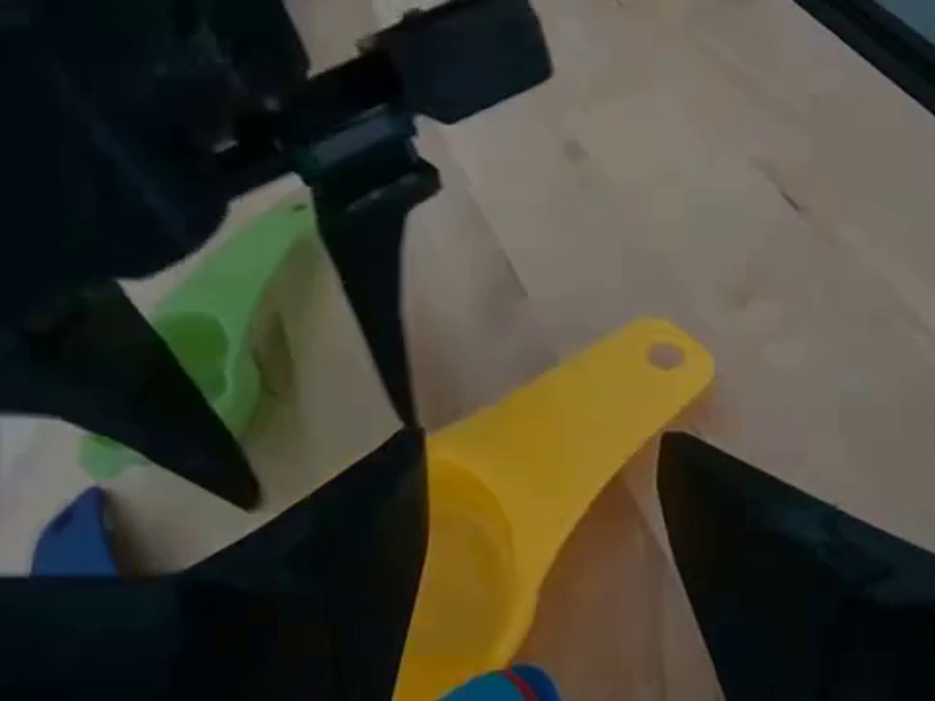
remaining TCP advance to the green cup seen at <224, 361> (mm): 110
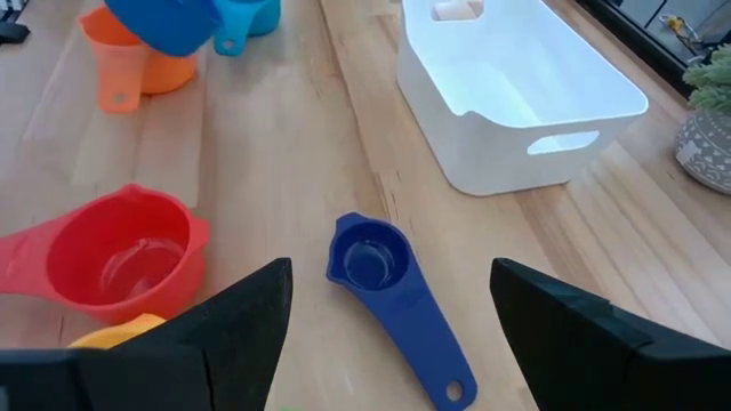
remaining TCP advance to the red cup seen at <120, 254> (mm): 117
